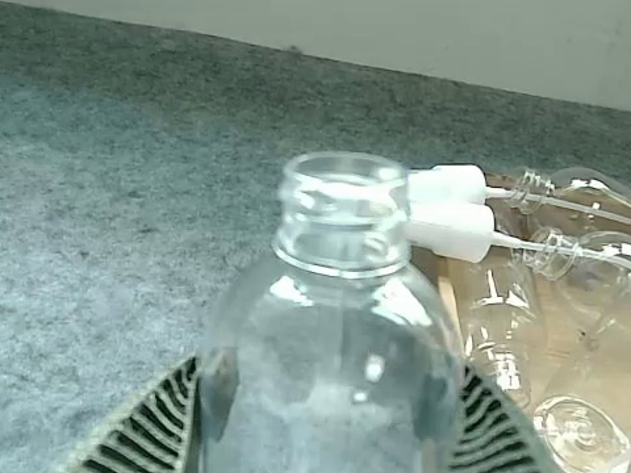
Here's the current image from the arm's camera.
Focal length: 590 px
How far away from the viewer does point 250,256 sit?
11.2 inches.
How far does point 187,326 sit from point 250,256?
2.0 inches.
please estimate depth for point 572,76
17.6 inches.
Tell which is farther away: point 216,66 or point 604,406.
Point 216,66.
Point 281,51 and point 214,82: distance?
2.8 inches.
